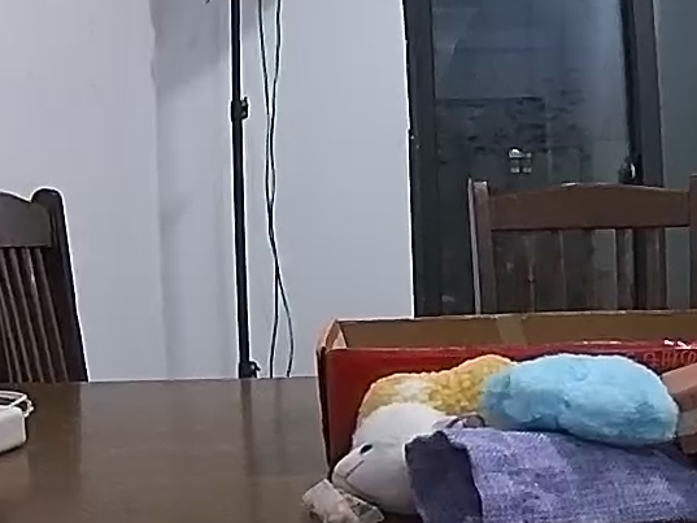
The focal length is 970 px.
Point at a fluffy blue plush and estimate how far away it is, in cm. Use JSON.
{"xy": [605, 397], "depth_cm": 41.8}
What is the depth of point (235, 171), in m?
2.069
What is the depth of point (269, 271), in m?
2.260
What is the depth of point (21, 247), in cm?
124.4
